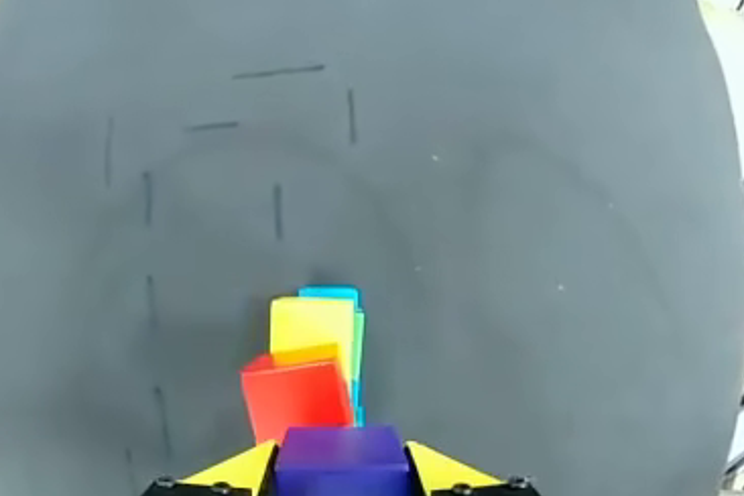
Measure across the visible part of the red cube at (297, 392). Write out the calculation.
Actual size ≈ 3.2 cm
Endpoints: (247, 405), (344, 381)
Apparent size = √((344 - 247)² + (405 - 381)²) = 100 px
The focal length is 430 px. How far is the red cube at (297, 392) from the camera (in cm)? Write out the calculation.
Depth = focal length × actual size / apparent size = 430 × 3.2 / 100 = 13.8 cm
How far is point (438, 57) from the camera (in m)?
0.241
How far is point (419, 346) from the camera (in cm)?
24.6
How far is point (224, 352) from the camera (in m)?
0.248
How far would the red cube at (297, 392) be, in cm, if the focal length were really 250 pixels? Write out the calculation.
Depth = focal length × actual size / apparent size = 250 × 3.2 / 100 = 8.0 cm
